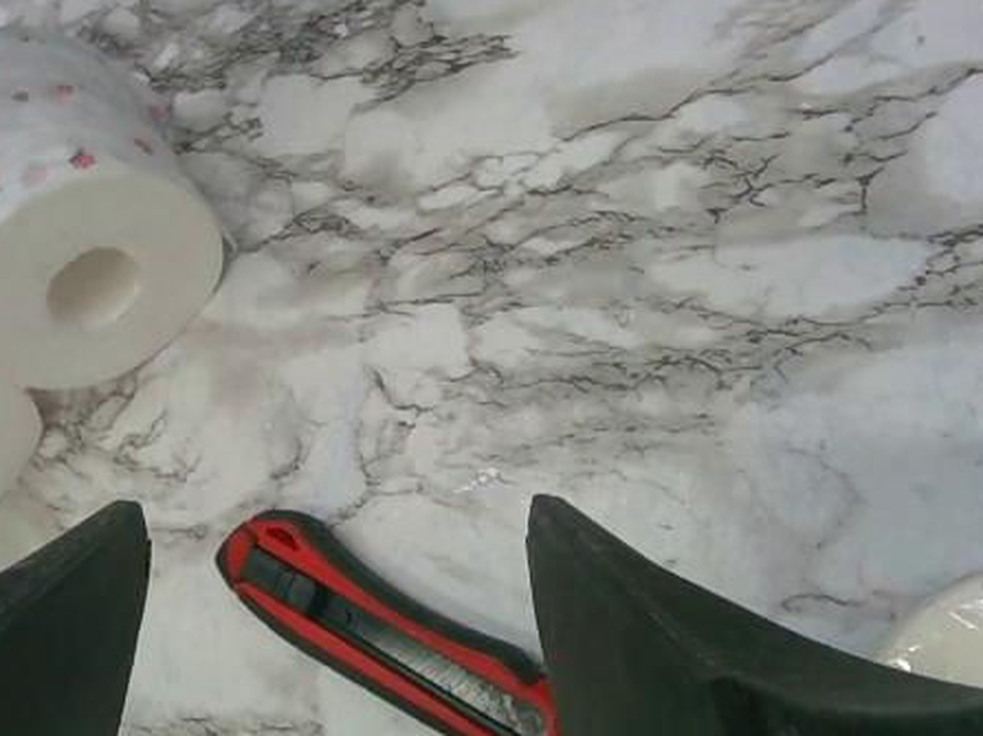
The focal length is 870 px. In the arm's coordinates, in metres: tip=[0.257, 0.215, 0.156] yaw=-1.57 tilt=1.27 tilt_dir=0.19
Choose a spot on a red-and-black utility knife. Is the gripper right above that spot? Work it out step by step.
Red-and-black utility knife: at (458, 677)
Where the gripper would land: (597, 603)
Offset right in the picture ≈ -0.042 m
Offset up in the picture ≈ -0.021 m
Picture right, in the arm's axes = (cos(yaw), sin(yaw)) = (cos(-1.57), sin(-1.57)) = (0.001, -1.000)
Picture up, in the arm's axes = (-sin(yaw), cos(yaw)) = (1.000, 0.001)
Move = offset right * picture right + offset up * picture up = -0.042 * (0.001, -1.000) + (-0.021) * (1.000, 0.001) = (-0.021, 0.042) m
Target = tip + move = (0.257, 0.215) + (-0.021, 0.042) = (0.236, 0.257) m
Distance to move = sqrt((-0.021)^2 + 0.042^2) = 0.047 m
Lined up (within 0.02 m)? 0.047 >= 0.02, so no
